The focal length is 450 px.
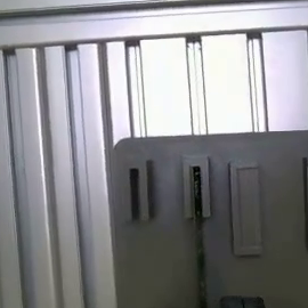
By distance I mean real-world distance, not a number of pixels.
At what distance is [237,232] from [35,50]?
0.174 meters

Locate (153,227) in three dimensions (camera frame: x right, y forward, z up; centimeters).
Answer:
(0.0, 28.5, -4.7)

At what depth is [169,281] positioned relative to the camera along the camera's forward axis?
0.283 m

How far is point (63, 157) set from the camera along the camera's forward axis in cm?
30.0

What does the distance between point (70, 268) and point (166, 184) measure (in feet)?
0.277

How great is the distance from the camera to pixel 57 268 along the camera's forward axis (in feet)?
0.977

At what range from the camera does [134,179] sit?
0.878ft

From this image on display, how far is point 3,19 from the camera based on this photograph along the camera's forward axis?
0.312 meters

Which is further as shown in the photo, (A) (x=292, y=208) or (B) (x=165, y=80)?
(B) (x=165, y=80)

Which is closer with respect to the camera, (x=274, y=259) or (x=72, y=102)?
(x=274, y=259)

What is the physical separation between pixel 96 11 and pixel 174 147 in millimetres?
106

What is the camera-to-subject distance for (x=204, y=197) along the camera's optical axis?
0.259 metres

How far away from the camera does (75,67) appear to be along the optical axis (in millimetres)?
304

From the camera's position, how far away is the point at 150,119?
294mm

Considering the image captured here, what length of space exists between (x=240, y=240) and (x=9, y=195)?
15.1 centimetres

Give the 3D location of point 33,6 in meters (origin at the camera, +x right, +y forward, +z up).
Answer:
(-0.076, 0.302, 0.095)
